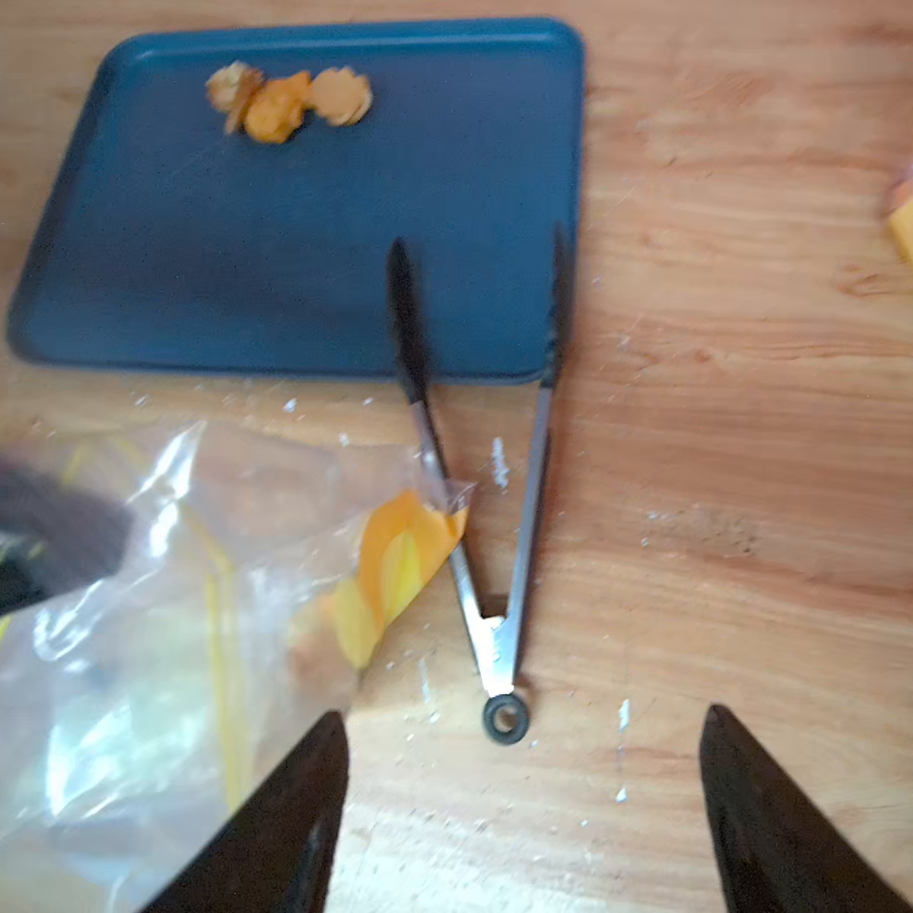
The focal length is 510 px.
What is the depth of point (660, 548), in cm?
27.9
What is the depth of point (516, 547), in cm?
28.6
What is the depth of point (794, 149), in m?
0.341
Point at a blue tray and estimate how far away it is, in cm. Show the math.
Location: (209, 261)
Opposite edges: (54, 184), (579, 204)
Apparent span = √((579 − 54)² + (204 − 184)²) = 525 px
Actual span ≈ 38.8 cm
Distance = focal length × actual span / apparent span = 510 × 38.8 / 525 = 37.7 cm
